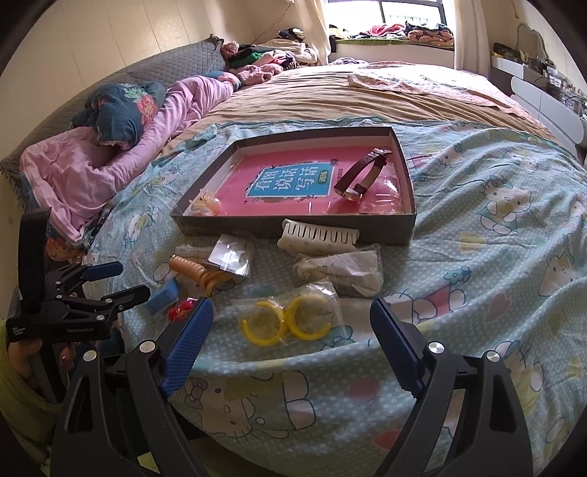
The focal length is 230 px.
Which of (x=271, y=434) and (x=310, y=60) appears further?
(x=310, y=60)

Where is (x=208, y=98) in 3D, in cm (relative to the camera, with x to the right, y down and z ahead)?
(-42.1, -73.0, 92.8)

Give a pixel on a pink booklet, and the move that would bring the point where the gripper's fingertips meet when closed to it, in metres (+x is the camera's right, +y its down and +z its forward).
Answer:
(286, 184), offset (-0.008, -0.120, 0.189)

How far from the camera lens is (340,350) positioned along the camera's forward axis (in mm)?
138

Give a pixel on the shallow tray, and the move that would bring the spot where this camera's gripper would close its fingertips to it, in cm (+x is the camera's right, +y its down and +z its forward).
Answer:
(256, 227), offset (-3.8, -5.2, 11.2)

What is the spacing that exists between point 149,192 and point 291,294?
0.474 meters

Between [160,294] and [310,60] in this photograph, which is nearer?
[160,294]

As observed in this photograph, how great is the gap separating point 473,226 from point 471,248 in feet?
0.112

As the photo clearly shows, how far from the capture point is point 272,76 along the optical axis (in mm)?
1365

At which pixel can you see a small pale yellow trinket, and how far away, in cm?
(207, 205), 29.8 cm

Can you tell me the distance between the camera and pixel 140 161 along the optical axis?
22.97 inches

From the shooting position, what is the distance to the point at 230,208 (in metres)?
0.314

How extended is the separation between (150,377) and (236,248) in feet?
0.581

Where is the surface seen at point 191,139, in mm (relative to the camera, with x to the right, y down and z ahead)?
(-313, -322, 607)

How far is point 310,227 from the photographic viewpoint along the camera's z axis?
20.9 centimetres

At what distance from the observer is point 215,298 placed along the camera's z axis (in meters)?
0.212

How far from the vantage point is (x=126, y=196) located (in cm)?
48.2

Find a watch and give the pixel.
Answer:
[361, 176]

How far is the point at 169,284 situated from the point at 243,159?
0.299m

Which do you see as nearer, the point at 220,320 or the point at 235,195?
the point at 220,320

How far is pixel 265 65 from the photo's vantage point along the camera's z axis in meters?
1.391

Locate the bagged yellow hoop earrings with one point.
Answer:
(289, 320)
